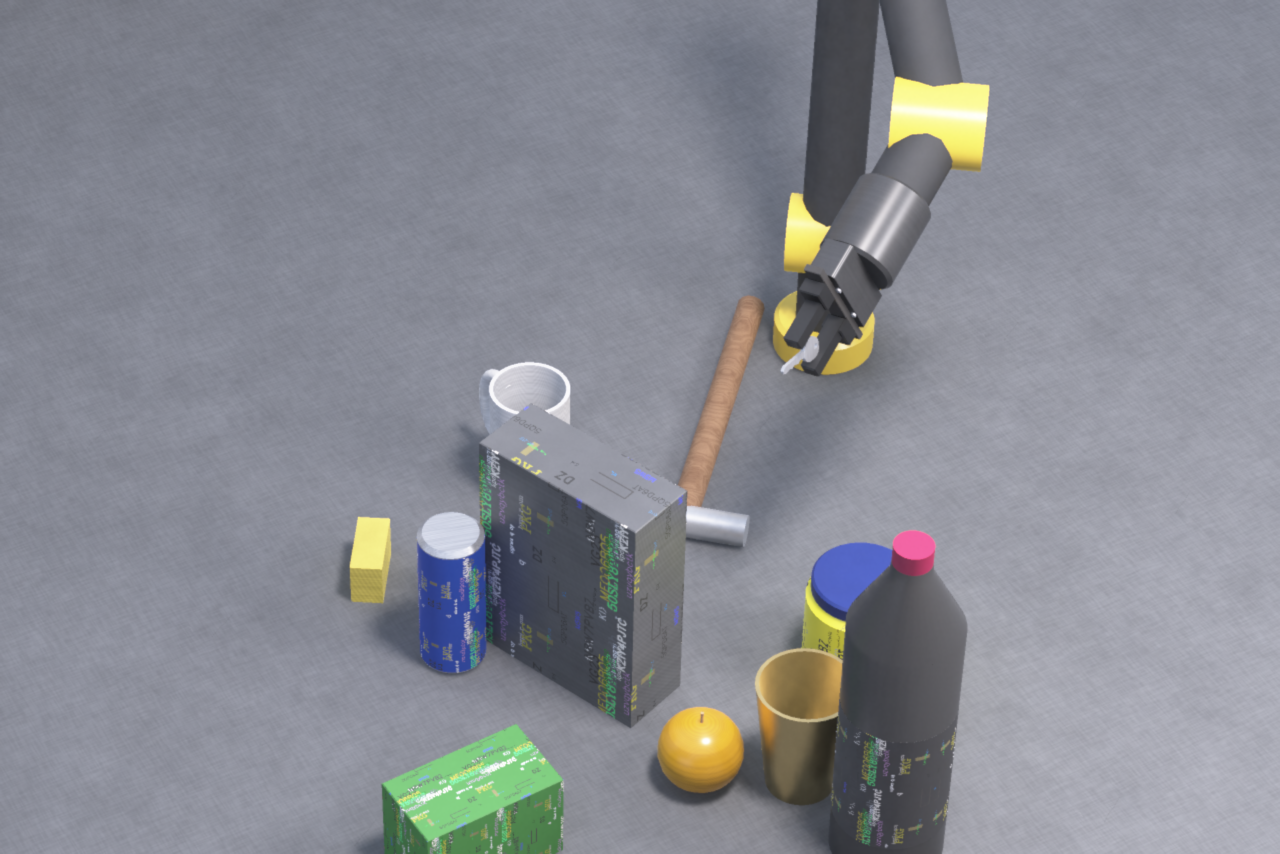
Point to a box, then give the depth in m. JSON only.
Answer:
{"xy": [583, 563], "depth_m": 2.747}

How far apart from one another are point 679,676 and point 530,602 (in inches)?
5.31

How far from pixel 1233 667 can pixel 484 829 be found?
0.645 meters

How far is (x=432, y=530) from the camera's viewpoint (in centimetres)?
279.3

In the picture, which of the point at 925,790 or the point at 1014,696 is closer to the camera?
the point at 925,790

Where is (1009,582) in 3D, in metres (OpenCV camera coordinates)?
(0.305, 0.128, 2.955)

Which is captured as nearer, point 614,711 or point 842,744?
point 842,744

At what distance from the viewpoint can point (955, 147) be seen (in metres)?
2.771

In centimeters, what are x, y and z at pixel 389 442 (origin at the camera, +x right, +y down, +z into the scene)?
(-21.5, 1.3, 307.0)

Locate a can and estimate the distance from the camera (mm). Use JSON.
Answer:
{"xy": [451, 592], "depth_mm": 2799}

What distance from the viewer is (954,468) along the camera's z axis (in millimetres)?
3059

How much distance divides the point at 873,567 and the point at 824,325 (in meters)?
0.204

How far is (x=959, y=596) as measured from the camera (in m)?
2.942

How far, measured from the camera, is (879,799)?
264.6 centimetres

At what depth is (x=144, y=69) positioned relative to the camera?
3470 millimetres

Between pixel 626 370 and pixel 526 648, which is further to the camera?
pixel 626 370

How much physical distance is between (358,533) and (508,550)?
0.584ft

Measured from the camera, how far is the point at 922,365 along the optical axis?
3.160 metres

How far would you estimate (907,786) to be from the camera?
2.634 meters
